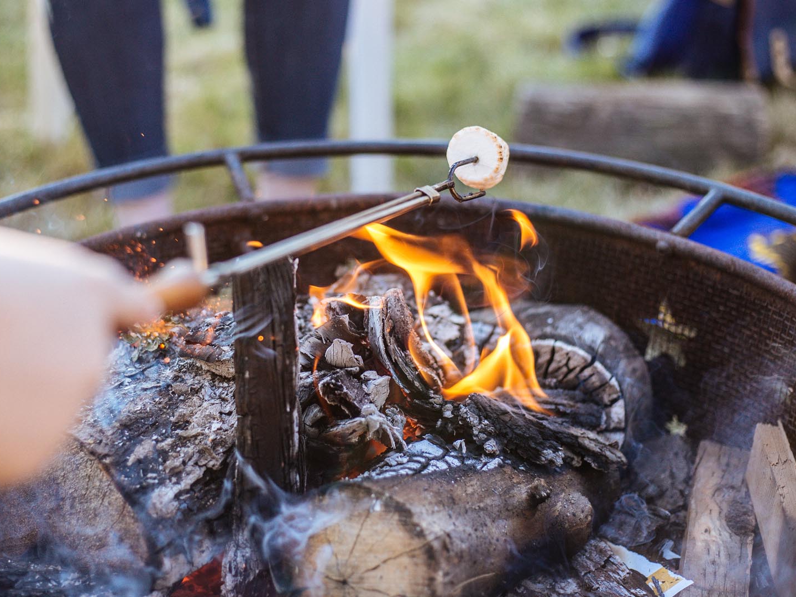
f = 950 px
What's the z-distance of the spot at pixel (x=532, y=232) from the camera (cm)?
89.7
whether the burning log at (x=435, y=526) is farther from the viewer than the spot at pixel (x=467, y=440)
No
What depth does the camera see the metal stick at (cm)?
53.5
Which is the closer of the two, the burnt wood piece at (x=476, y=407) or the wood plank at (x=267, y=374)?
wood plank
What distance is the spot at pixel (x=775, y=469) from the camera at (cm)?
74.0
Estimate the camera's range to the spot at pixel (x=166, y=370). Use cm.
73.9
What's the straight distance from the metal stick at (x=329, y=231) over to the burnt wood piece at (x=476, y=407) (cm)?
24.6
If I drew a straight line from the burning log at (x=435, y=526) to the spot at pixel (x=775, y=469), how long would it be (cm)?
31.0
